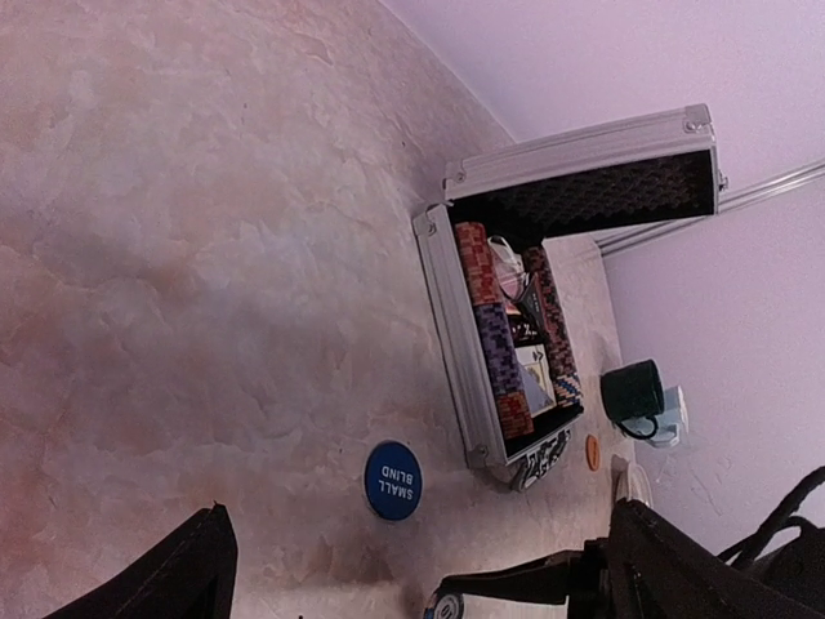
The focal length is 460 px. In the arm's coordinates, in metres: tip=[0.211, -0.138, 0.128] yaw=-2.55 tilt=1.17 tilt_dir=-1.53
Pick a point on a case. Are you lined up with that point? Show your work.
Case: at (602, 187)
Going straight down, the gripper lands at: (189, 513)
Error right in the image ≈ 0.244 m
Error up in the image ≈ 0.258 m
Image right, in the arm's axes = (cos(yaw), sin(yaw)) = (cos(-2.55), sin(-2.55)) = (-0.830, -0.558)
Image up, in the arm's axes = (-sin(yaw), cos(yaw)) = (0.558, -0.830)
Move = error right × image right + error up × image up = 0.244 × (-0.830, -0.558) + 0.258 × (0.558, -0.830) = (-0.059, -0.350) m
New position = tip + move = (0.211, -0.138) + (-0.059, -0.350) = (0.152, -0.488) m
Distance to move = √((-0.059)² + (-0.350)²) = 0.355 m
Lined up (within 0.02 m)? 0.355 ≥ 0.02, so no
